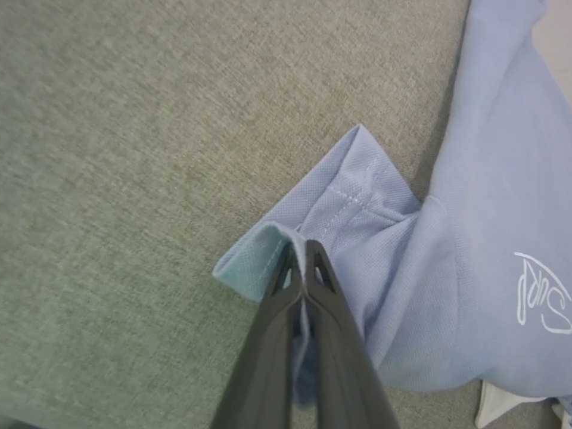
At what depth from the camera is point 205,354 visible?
0.364 feet

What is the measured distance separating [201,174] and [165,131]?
1.8cm

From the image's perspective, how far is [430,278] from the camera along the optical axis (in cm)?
10.6

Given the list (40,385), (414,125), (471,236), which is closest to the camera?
(40,385)

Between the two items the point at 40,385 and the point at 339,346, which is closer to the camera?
the point at 339,346

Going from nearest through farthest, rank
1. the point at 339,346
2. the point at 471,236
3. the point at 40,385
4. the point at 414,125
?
the point at 339,346, the point at 40,385, the point at 471,236, the point at 414,125

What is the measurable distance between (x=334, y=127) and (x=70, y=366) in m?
0.13

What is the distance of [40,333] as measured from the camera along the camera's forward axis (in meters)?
0.10

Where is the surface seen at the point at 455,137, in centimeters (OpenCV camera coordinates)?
(8.1, -3.7, 13.2)

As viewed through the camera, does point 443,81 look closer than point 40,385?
No

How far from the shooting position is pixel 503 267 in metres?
0.13

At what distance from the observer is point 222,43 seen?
112 millimetres

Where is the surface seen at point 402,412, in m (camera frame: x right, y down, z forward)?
(0.059, 0.101, 0.146)

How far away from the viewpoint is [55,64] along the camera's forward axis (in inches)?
3.66

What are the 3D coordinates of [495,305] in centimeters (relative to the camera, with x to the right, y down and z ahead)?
(8.8, 3.9, 11.6)

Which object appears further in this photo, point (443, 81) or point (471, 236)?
point (443, 81)

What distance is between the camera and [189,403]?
11.1 centimetres

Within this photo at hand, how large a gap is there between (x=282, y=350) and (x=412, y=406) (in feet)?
0.42

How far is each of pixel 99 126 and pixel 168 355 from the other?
80 millimetres

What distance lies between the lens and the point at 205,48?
10.9 centimetres

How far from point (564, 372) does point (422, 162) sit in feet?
0.46

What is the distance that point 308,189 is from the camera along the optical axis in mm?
120

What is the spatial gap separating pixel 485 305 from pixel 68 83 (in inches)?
6.61
